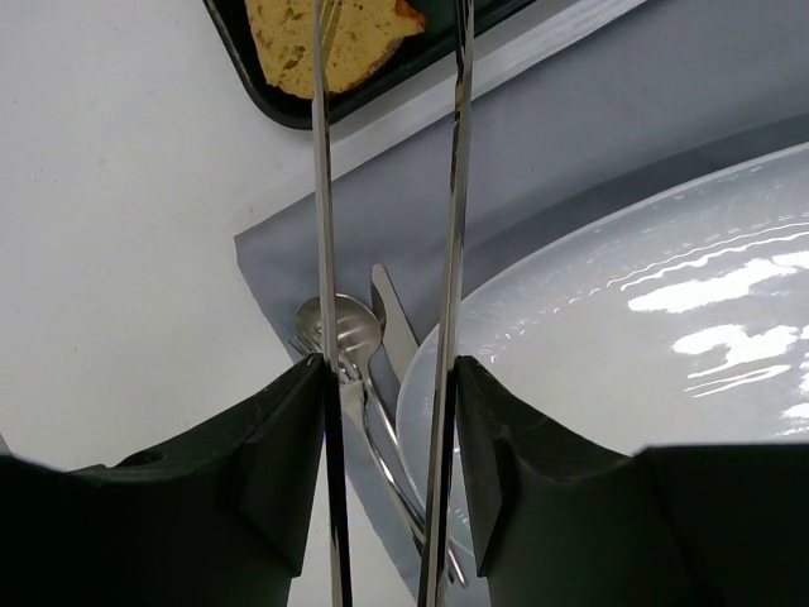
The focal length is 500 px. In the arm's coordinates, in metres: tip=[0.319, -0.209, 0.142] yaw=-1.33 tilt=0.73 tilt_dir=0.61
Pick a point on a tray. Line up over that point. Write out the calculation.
Tray: at (420, 51)
Going straight down, the gripper lands at: (457, 302)
Offset right in the picture ≈ -0.021 m
Offset up in the picture ≈ 0.116 m
Picture right, in the arm's axes = (cos(yaw), sin(yaw)) = (cos(-1.33), sin(-1.33)) = (0.238, -0.971)
Picture up, in the arm's axes = (-sin(yaw), cos(yaw)) = (0.971, 0.238)
Move = offset right · picture right + offset up · picture up = -0.021 · (0.238, -0.971) + 0.116 · (0.971, 0.238) = (0.108, 0.048) m
New position = tip + move = (0.319, -0.209) + (0.108, 0.048) = (0.427, -0.161) m
Distance to move = √(0.108² + 0.048²) = 0.118 m
Lined up before moving (within 0.02 m)? 0.118 ≥ 0.02, so no
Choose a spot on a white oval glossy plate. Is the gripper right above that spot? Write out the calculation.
White oval glossy plate: at (652, 328)
Going straight down, the gripper lands at: (457, 302)
Offset right in the picture ≈ 0.090 m
Offset up in the picture ≈ -0.011 m
Picture right, in the arm's axes = (cos(yaw), sin(yaw)) = (cos(-1.33), sin(-1.33)) = (0.238, -0.971)
Picture up, in the arm's axes = (-sin(yaw), cos(yaw)) = (0.971, 0.238)
Move = offset right · picture right + offset up · picture up = 0.090 · (0.238, -0.971) + (-0.011) · (0.971, 0.238) = (0.011, -0.090) m
New position = tip + move = (0.319, -0.209) + (0.011, -0.090) = (0.330, -0.299) m
Distance to move = √(0.011² + (-0.090)²) = 0.091 m
Lined up (within 0.02 m)? 0.091 ≥ 0.02, so no
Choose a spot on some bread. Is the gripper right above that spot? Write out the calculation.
Bread: at (374, 25)
Going straight down, the gripper lands at: (457, 302)
Offset right in the picture ≈ -0.037 m
Offset up in the picture ≈ 0.125 m
Picture right, in the arm's axes = (cos(yaw), sin(yaw)) = (cos(-1.33), sin(-1.33)) = (0.238, -0.971)
Picture up, in the arm's axes = (-sin(yaw), cos(yaw)) = (0.971, 0.238)
Move = offset right · picture right + offset up · picture up = -0.037 · (0.238, -0.971) + 0.125 · (0.971, 0.238) = (0.113, 0.066) m
New position = tip + move = (0.319, -0.209) + (0.113, 0.066) = (0.432, -0.143) m
Distance to move = √(0.113² + 0.066²) = 0.131 m
Lined up (within 0.02 m)? 0.131 ≥ 0.02, so no
